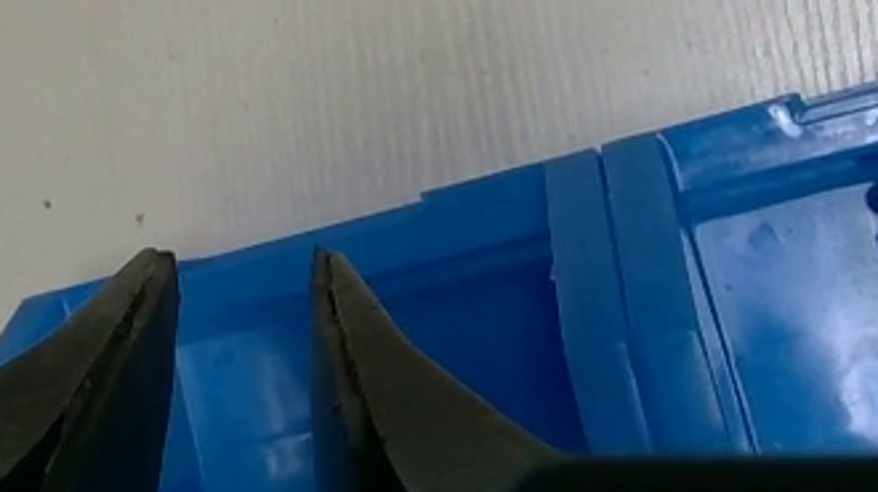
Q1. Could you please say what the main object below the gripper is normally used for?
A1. It is normally used for storing or sorting small items.

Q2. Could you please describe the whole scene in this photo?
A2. Two dark, tapered gripper fingers reach in from the lower left over blue plastic bins that sit side by side. The bins rest on a pale surface with a faint wood-like grain, and light reflects off the shiny plastic on the right.

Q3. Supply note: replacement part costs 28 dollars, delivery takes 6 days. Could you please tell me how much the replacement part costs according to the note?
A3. The replacement part costs 28 dollars.

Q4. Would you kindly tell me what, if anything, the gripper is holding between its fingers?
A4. Nothing that can be seen.

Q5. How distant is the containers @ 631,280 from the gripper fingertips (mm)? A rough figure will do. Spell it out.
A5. seventy-five millimetres

